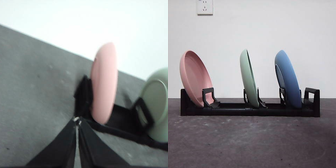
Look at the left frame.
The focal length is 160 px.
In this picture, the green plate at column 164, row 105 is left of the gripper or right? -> Right
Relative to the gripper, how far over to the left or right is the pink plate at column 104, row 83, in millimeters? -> 54mm right
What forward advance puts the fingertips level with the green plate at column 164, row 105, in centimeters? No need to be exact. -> 22cm
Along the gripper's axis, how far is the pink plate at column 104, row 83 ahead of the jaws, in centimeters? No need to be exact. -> 20cm
